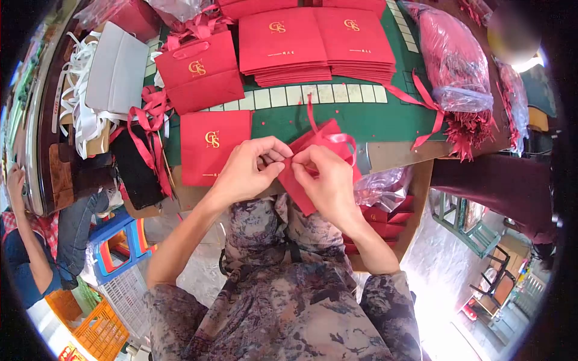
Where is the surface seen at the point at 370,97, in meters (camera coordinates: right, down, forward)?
(0.170, -0.170, 0.331)

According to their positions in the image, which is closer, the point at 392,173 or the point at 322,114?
the point at 322,114

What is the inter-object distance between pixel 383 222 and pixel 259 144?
29.97 inches

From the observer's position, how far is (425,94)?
0.31m

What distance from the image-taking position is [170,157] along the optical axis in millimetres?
341

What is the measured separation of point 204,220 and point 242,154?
0.11 metres

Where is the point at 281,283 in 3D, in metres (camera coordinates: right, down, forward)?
(-0.013, 0.182, 0.294)

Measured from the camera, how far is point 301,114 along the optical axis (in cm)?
34.1

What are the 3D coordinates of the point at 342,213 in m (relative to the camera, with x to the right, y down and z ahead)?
(0.075, 0.046, 0.252)

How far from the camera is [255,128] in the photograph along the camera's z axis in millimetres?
338

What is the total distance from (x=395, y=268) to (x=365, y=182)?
447 millimetres

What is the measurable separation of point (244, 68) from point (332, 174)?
0.22 meters

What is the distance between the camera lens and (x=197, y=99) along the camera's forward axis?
11.58 inches

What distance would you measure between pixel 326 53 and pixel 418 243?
1.23 meters

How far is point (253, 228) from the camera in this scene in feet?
1.42

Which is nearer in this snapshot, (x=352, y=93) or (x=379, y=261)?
(x=379, y=261)

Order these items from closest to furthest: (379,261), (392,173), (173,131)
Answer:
(379,261)
(173,131)
(392,173)

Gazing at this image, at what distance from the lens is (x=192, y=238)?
240mm

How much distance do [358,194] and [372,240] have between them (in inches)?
19.30

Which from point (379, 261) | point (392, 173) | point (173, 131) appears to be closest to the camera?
point (379, 261)

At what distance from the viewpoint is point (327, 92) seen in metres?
0.33

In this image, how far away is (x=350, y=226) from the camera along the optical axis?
25.9 centimetres
